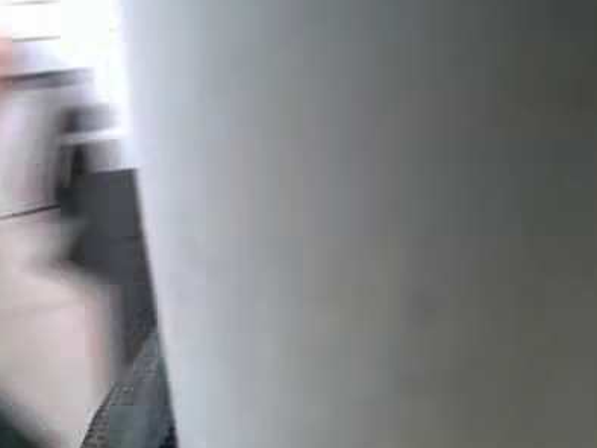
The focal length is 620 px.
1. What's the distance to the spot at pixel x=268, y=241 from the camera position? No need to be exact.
Approx. 0.05 m.
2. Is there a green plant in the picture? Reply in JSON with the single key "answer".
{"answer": "no"}
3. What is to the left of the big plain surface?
A blurry area with dark grey and pale pinkish shapes is to its left.
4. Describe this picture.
A large, plain grey surface fills most of the view, with a blurry strip of dark and pale shapes and bright light along the left side.
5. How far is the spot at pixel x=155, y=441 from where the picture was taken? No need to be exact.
Approx. 0.06 m.
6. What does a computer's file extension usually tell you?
The type of file
